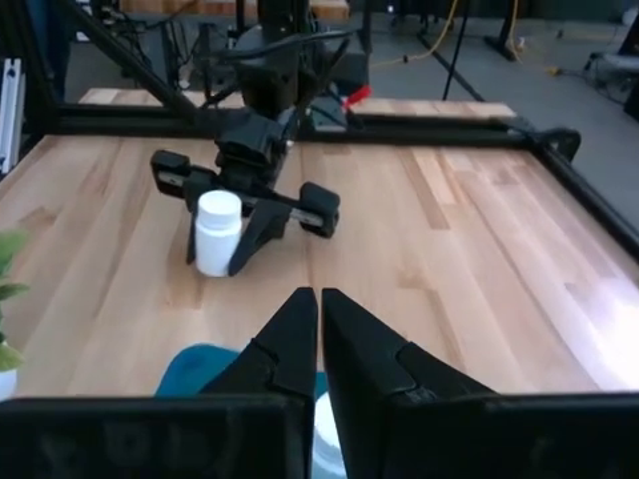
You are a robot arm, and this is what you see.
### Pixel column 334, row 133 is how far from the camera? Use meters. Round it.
0.64 m

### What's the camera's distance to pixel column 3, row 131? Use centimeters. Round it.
52 cm

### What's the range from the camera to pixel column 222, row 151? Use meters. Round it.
0.39 m

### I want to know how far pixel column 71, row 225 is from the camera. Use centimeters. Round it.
44 cm

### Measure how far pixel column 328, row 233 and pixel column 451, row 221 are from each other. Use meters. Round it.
0.17 m

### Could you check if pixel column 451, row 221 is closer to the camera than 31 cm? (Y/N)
N

